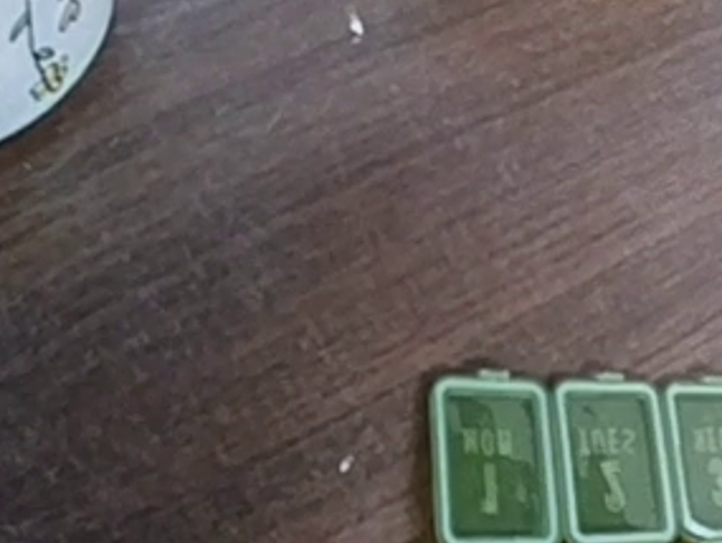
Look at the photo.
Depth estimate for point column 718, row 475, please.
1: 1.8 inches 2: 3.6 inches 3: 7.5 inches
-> 3
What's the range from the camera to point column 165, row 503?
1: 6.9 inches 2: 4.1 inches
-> 1
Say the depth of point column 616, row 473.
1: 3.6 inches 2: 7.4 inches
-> 2
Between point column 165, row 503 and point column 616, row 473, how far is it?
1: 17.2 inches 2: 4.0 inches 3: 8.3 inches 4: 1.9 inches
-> 2
